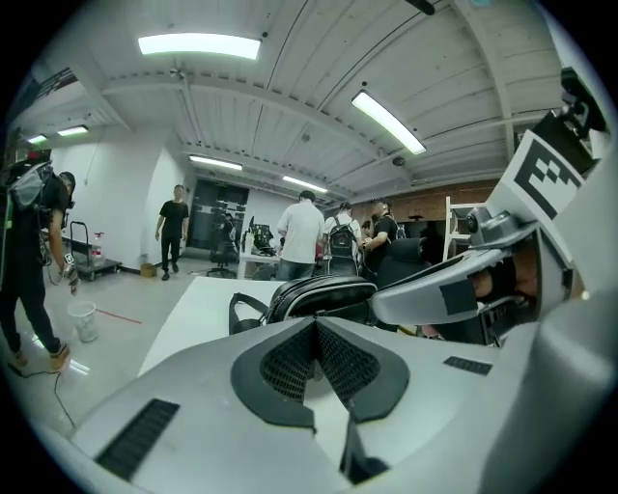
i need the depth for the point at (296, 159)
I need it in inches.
117.8 in.
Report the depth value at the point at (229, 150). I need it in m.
2.695 m.
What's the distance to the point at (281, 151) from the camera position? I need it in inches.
108.0 in.
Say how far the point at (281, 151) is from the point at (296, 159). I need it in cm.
39.9 cm.
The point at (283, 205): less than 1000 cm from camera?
Yes.
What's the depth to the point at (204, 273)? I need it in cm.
262.4 cm.
